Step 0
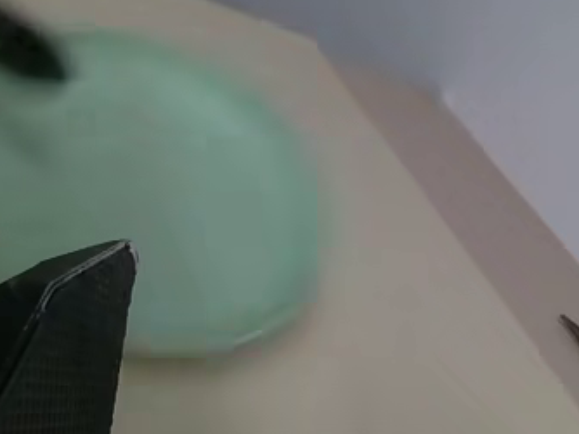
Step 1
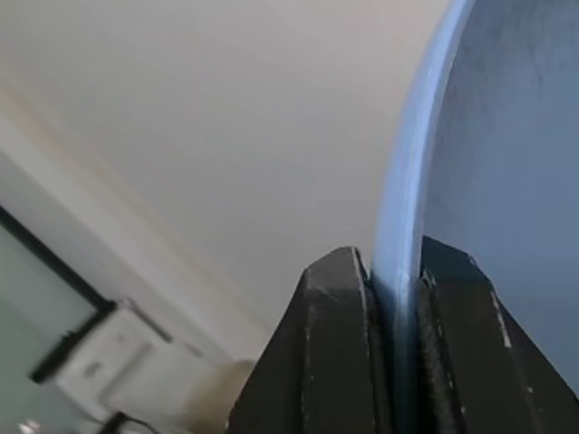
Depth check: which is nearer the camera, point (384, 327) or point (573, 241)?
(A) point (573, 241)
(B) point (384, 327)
B
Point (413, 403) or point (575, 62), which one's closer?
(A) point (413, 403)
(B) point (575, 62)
A
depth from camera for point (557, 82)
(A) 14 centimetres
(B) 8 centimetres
A
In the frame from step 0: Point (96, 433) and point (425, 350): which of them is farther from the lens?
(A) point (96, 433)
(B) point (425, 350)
B
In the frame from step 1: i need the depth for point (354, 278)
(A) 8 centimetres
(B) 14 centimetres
A
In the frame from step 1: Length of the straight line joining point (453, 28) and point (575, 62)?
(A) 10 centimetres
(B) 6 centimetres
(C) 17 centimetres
B
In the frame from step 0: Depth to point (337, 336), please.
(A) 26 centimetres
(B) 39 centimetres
B
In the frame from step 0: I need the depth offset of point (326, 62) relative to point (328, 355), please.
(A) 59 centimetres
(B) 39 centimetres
B
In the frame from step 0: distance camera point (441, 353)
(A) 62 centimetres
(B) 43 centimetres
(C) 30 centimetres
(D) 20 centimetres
B
